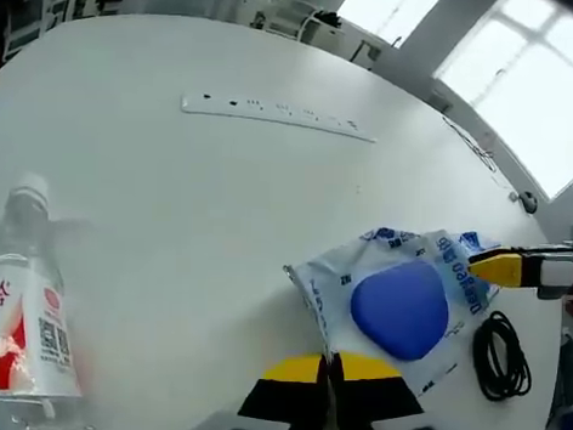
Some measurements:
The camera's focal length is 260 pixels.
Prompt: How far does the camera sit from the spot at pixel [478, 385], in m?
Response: 0.152m from the camera.

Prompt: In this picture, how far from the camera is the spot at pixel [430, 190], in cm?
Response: About 36.3cm from the camera.

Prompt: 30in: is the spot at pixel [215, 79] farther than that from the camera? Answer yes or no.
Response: No.

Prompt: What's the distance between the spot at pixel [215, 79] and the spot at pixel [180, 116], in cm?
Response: 11.7cm or so.

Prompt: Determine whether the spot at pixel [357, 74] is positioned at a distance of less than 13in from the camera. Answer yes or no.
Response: No.

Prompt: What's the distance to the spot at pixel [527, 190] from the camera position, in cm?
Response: 140.7cm, roughly.

